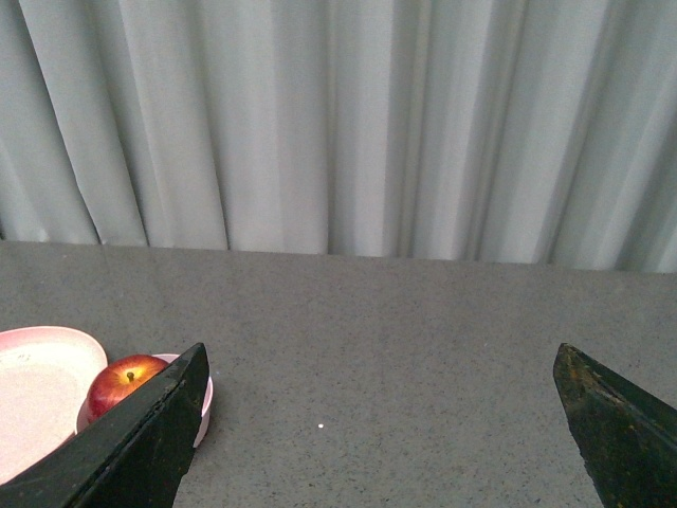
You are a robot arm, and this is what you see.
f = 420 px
Input: Straight-line distance, gripper fingertips to the apple near column 125, row 375, in centimetres? Don't use digits.
Output: Thirty-three centimetres.
